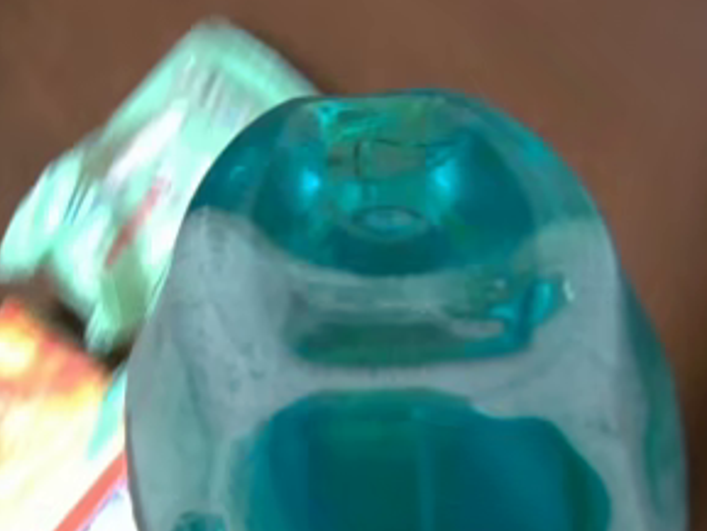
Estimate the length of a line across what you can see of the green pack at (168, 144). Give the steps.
Actual size ≈ 12.7 cm
Edges: (60, 290), (248, 37)
Size in pixels = √((248 − 60)² + (290 − 37)²) = 315 px
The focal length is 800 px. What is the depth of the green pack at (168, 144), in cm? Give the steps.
Depth = focal length × actual size ÷ size in pixels = 800 × 12.7 ÷ 315 = 32.3 cm
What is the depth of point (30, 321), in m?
0.304
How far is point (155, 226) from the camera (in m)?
0.293
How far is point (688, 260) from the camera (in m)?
0.284
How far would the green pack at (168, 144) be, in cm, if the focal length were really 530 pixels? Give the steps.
Depth = focal length × actual size ÷ size in pixels = 530 × 12.7 ÷ 315 = 21.4 cm
